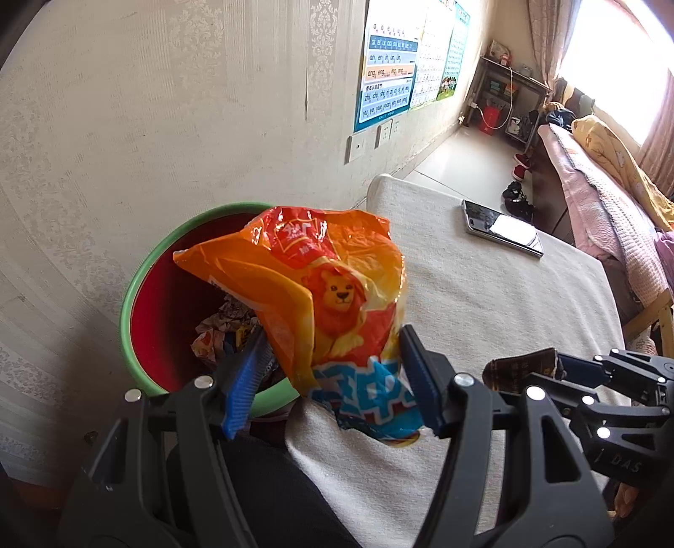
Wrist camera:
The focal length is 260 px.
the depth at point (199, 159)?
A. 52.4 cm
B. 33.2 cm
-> B. 33.2 cm
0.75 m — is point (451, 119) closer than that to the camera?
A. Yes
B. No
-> B. No
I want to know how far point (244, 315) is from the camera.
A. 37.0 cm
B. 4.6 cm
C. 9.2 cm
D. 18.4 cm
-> A. 37.0 cm
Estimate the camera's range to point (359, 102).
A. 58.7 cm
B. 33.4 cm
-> A. 58.7 cm
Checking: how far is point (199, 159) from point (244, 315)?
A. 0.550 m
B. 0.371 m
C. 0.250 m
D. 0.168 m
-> C. 0.250 m
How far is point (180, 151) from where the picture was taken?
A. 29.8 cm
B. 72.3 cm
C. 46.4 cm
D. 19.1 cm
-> A. 29.8 cm
